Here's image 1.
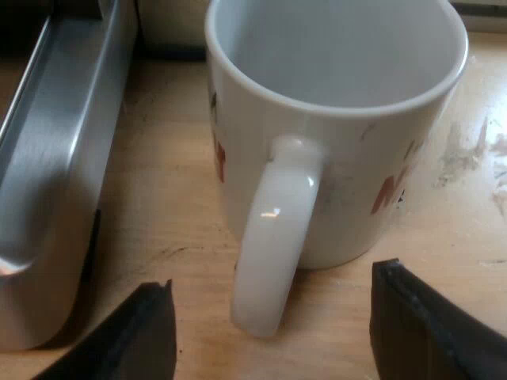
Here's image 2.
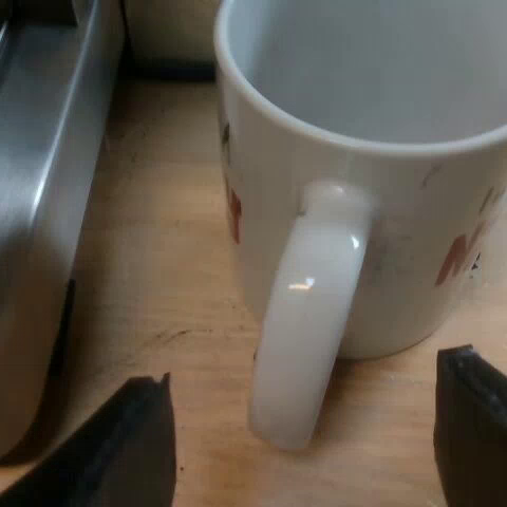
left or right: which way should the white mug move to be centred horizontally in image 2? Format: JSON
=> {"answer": "left"}
